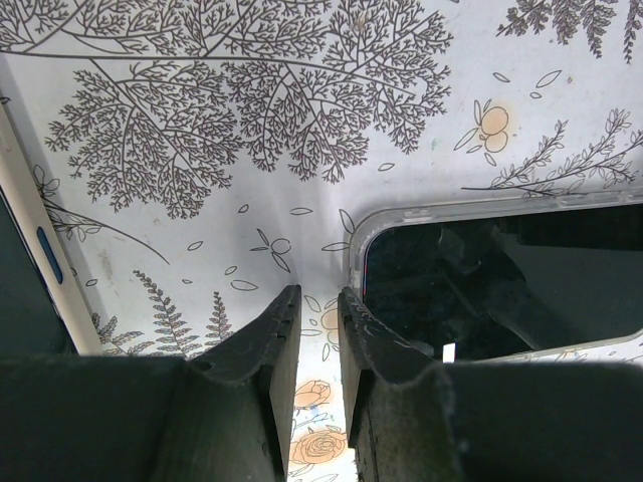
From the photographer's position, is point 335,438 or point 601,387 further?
point 335,438

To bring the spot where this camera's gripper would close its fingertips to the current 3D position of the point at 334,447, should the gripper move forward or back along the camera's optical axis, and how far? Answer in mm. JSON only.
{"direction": "forward", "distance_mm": 53}

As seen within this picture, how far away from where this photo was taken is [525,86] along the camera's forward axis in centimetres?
13.2

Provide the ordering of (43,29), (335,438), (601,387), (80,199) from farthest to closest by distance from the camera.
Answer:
(335,438)
(80,199)
(43,29)
(601,387)

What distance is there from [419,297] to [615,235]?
0.087m

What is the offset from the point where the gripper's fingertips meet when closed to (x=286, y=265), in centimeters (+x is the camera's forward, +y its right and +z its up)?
(-0.4, -1.1, 1.2)

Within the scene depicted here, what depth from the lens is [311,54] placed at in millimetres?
114

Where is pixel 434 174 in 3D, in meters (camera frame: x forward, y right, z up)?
(0.140, 0.040, 0.025)

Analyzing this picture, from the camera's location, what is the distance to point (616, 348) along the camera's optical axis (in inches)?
8.24

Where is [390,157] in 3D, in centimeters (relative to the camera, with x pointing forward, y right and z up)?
(13.3, 2.3, 3.0)

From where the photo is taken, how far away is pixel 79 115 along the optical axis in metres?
0.109

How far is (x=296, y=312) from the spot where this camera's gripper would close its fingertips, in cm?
2.0

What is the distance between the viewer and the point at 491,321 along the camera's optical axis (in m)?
0.166

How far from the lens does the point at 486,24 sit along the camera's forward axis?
0.392 feet

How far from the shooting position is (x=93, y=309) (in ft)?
0.452

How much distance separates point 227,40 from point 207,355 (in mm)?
84

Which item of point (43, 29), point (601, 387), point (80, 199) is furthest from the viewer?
point (80, 199)

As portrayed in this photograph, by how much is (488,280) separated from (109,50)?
0.491ft

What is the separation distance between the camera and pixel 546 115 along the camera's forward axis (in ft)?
0.453

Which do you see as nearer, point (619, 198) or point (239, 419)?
point (239, 419)

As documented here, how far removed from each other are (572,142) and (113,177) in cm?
16.1

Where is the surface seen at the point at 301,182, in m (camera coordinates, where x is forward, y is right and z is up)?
(0.131, -0.007, 0.021)

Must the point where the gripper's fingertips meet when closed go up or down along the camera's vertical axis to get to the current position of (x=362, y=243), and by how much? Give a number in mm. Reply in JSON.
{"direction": "up", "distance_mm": 20}

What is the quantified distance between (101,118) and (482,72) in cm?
11.8

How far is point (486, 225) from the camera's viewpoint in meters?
0.145

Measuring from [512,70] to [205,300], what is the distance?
5.24 inches

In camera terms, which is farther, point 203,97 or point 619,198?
point 619,198
